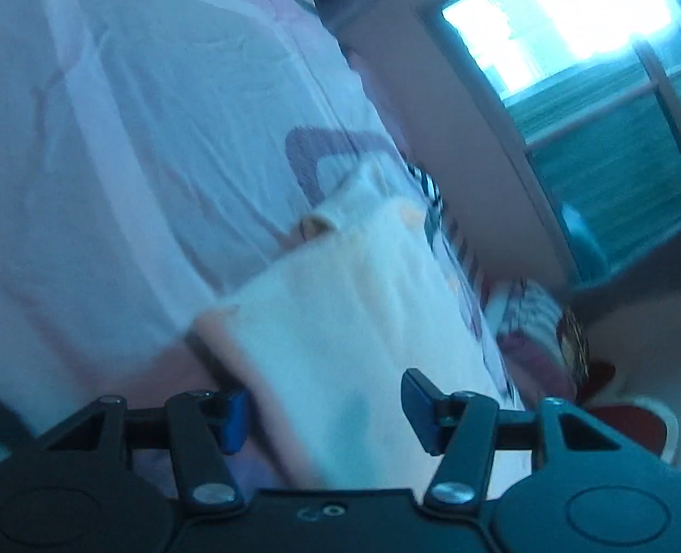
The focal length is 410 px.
the bedsheet located at <72, 157> depth value:
4.2 inches
Euclidean the cream knitted garment located at <344, 305>–the bedsheet located at <72, 157>:
5.9 inches
deeper object, point <296, 125> vs the cream knitted garment located at <344, 305>:
point <296, 125>
